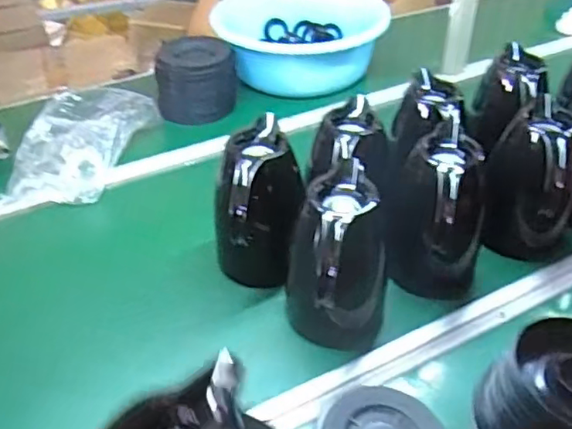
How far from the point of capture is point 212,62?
117.1cm

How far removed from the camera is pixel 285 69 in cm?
123.4

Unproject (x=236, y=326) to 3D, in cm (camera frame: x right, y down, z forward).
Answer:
(-6.6, 14.8, 78.0)

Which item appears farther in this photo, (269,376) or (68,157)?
(68,157)

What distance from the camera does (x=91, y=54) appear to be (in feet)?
5.189

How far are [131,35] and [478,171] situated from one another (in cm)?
217.8

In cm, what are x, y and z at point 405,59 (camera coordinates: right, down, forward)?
(26.3, -34.1, 130.0)

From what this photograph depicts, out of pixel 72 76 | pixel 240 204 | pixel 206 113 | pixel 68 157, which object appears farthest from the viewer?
pixel 72 76

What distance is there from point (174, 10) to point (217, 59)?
4.299 ft

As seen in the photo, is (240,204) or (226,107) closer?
(240,204)

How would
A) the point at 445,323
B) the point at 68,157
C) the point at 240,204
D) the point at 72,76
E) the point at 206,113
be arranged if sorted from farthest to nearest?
1. the point at 72,76
2. the point at 206,113
3. the point at 68,157
4. the point at 445,323
5. the point at 240,204

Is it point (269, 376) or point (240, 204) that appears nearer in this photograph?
point (240, 204)

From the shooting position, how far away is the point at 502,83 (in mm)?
935

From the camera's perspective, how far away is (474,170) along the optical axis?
73.0 cm

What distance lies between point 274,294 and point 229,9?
0.895m

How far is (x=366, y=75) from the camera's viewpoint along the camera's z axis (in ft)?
4.299

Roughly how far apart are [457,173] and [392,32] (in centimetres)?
67.4

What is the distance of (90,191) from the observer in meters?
0.965

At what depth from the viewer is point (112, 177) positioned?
1004 mm

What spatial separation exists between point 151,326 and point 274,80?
0.632m

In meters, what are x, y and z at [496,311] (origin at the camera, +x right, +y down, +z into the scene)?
(0.277, 0.128, 0.777)

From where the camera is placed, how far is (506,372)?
53.0 cm

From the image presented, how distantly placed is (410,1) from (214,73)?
883mm
